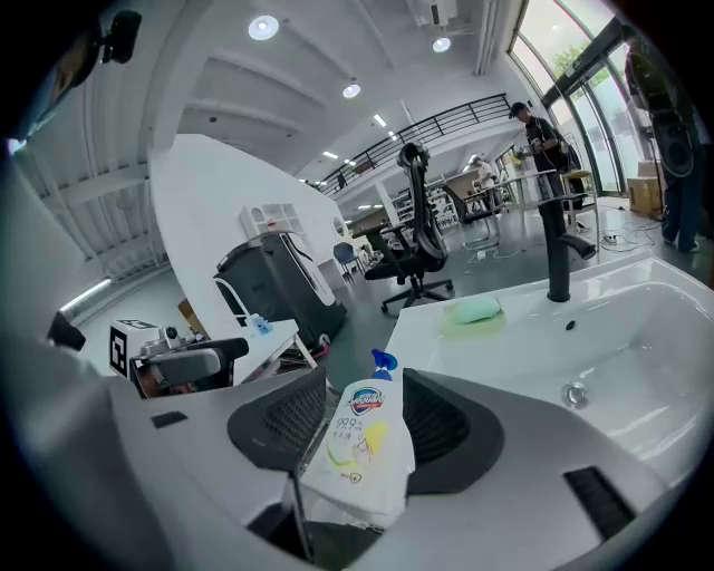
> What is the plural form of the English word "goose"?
Geese
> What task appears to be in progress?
Handling a bottle beside a sink
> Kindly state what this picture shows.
The picture shows a gripper holding a white bottle next to a white sink in a large, open indoor workspace.
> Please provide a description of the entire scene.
A gripper holds a white bottle with a blue top beside a white sink that has a black faucet and a green object on its rim. Behind it are a black office chair, a large dark machine and a white partition. Several people and tall windows are visible in the background of the spacious room.
> What's the range from the camera to the spot at pixel (x=370, y=406)?
0.170 m
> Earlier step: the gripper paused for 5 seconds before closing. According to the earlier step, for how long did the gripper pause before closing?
The gripper paused for 5 seconds.
